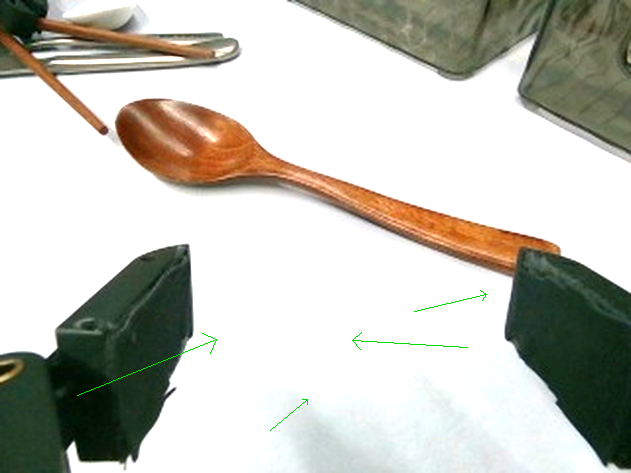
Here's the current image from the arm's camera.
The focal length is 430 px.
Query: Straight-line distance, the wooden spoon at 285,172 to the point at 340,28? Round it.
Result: ~0.13 m.
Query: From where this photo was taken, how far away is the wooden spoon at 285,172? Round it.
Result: ~0.17 m.
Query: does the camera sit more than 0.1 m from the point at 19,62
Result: Yes.
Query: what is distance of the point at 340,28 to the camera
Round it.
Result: ~0.25 m.
